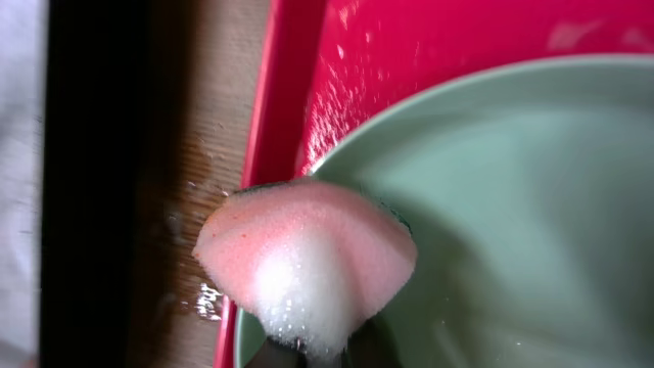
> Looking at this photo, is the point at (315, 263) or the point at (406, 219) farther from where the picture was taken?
The point at (406, 219).
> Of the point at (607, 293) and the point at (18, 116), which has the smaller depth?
The point at (607, 293).
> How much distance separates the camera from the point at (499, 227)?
100mm.
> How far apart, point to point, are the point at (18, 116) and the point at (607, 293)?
256mm.
